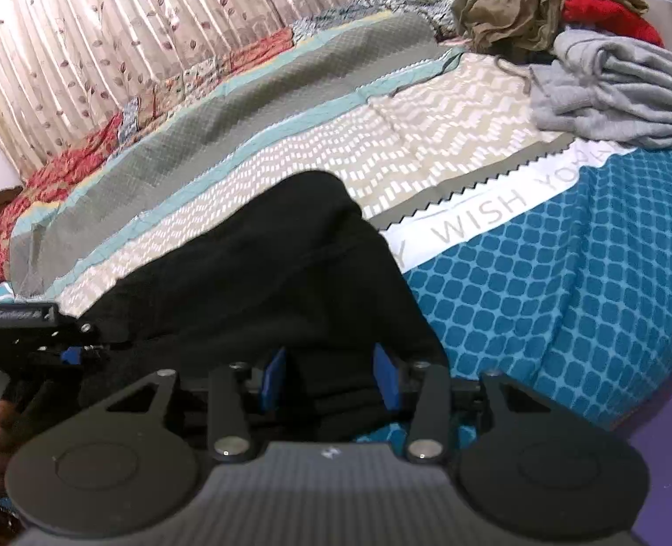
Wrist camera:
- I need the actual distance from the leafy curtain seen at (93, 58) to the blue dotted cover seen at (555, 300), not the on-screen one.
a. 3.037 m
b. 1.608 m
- b
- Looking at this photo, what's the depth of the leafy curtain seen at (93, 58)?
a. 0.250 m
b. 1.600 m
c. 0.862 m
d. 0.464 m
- c
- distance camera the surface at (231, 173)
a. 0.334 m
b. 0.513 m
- b
